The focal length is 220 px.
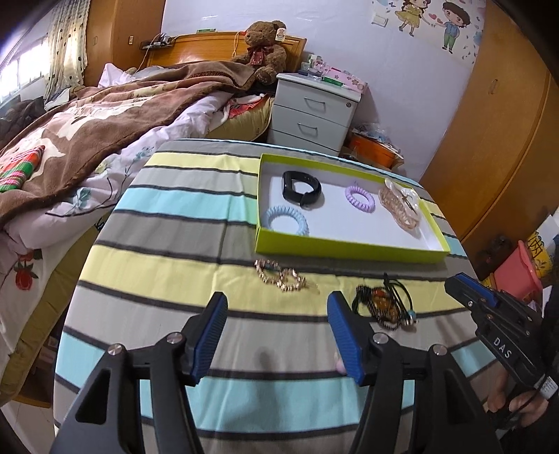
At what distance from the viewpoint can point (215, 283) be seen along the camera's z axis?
185 mm

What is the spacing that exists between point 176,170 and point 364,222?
0.281m

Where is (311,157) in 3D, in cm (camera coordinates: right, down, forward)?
(6.5, -15.4, 37.3)

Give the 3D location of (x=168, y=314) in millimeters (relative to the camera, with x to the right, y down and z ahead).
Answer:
(-91, 62, 157)

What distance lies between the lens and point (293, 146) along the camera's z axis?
103.9cm

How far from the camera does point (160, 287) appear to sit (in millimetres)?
170

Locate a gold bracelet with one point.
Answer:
[283,276]

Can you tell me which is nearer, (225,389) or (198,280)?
(225,389)

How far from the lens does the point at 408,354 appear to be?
0.067m

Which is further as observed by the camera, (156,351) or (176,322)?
(176,322)

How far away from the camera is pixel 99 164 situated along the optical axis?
0.344m

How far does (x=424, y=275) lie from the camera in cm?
24.1

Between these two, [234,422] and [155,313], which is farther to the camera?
[155,313]

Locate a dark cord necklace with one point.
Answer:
(383, 304)

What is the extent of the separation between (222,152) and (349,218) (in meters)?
0.230

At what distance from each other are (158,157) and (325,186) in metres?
0.275

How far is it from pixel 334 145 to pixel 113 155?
93.3 centimetres

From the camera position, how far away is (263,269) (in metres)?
0.204

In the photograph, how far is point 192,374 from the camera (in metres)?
0.062
